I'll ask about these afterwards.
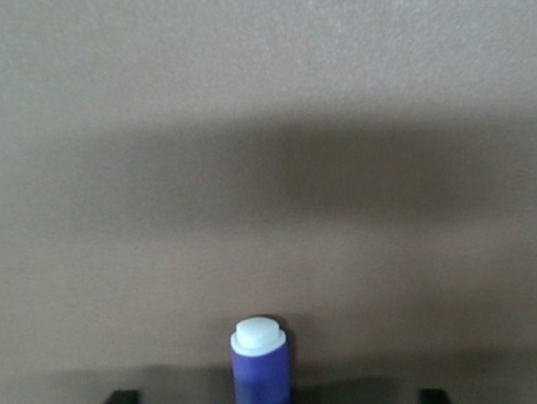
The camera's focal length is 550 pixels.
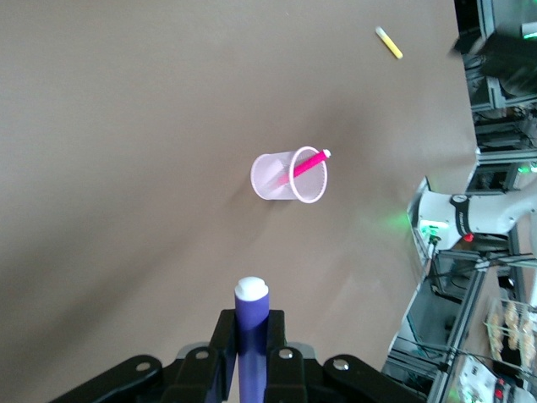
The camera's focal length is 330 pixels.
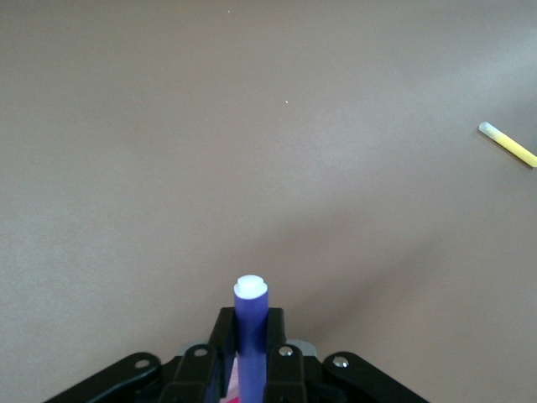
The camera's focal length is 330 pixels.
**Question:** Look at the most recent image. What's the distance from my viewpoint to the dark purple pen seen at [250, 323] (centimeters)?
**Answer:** 14.7 centimetres

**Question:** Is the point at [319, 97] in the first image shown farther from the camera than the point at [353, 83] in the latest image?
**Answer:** No

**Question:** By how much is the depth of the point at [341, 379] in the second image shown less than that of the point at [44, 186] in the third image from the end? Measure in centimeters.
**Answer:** 5.7 centimetres

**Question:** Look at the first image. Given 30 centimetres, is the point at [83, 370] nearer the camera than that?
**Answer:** Yes

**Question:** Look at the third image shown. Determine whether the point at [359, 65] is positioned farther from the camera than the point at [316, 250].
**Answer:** Yes

